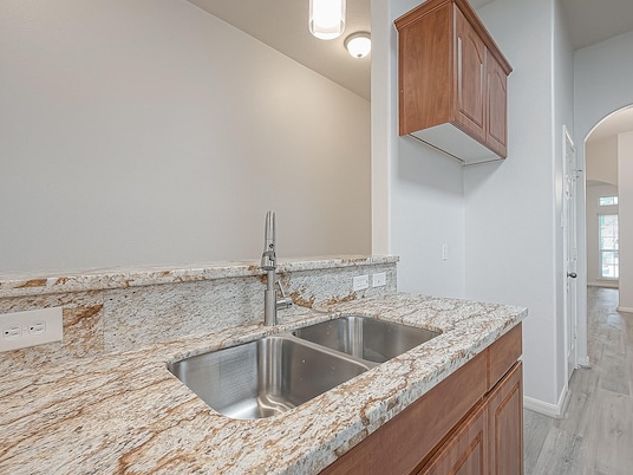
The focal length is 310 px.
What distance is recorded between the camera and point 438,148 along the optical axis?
2118 mm

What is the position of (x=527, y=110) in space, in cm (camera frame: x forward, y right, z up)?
(222, 149, 90)

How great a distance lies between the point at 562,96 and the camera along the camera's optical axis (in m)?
2.47

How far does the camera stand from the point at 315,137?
3.31m

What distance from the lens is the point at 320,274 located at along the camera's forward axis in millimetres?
1346

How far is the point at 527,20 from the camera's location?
223 cm

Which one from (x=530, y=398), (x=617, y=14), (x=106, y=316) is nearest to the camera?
(x=106, y=316)

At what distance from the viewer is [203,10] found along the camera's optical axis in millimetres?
2440

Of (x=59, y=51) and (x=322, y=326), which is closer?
(x=322, y=326)

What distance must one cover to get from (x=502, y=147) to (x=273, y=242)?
6.29 ft

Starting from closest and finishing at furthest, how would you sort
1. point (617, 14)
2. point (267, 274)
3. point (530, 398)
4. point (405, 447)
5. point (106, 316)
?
point (405, 447)
point (106, 316)
point (267, 274)
point (530, 398)
point (617, 14)

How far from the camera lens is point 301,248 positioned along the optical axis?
318cm

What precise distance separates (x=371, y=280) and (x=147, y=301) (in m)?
1.03

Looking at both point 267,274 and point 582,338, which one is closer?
point 267,274

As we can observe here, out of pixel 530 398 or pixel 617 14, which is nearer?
pixel 530 398

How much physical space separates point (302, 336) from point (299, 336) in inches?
1.0

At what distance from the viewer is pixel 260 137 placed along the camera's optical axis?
279 cm

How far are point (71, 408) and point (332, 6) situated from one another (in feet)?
5.11

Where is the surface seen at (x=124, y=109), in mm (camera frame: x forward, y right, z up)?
(2044, -1259, 840)

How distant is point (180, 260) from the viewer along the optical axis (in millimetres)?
2322

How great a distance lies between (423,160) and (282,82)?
1718mm

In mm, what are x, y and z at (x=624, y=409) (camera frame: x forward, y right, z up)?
(2157, 2111, -1180)

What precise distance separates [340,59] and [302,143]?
0.88 metres
